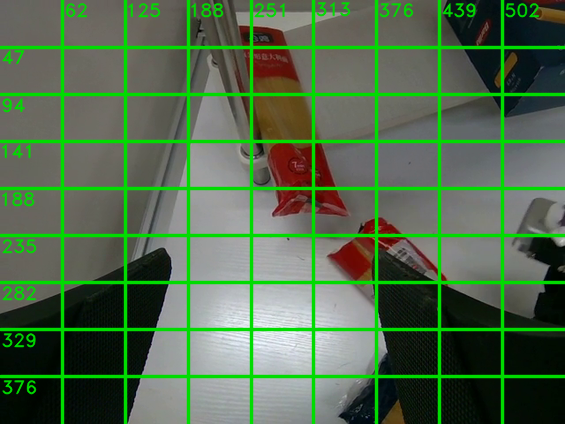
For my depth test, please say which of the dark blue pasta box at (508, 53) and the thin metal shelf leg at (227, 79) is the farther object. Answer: The dark blue pasta box.
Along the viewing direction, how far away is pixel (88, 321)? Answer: 8.7 centimeters.
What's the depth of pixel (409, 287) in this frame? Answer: 10.1 centimeters.
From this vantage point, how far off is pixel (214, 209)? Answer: 45.3 centimeters.
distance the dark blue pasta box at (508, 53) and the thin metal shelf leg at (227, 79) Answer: 31.4 centimeters.
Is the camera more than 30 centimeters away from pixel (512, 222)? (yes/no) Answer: Yes.
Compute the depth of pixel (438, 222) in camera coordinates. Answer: 42.7 centimeters.
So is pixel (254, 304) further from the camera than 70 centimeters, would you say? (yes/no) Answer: No.
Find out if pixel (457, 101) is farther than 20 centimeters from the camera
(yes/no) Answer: Yes.
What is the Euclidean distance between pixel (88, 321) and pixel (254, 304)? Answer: 32.3 centimeters.
